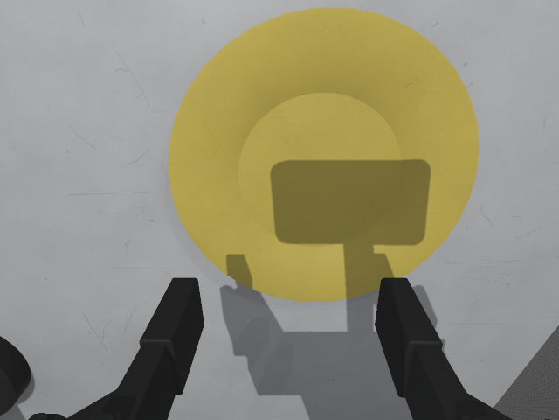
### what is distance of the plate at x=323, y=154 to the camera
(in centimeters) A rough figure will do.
~17 centimeters.

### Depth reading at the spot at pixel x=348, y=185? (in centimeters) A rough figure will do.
~18 centimeters.

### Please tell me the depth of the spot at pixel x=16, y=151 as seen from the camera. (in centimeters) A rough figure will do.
~18 centimeters.

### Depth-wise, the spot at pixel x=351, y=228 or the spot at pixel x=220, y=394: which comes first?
The spot at pixel x=351, y=228.

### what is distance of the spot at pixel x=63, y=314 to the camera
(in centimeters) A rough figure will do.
~23 centimeters.

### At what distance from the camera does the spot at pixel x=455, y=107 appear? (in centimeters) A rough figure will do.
~15 centimeters.

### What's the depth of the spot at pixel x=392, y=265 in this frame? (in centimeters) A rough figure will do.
~20 centimeters.

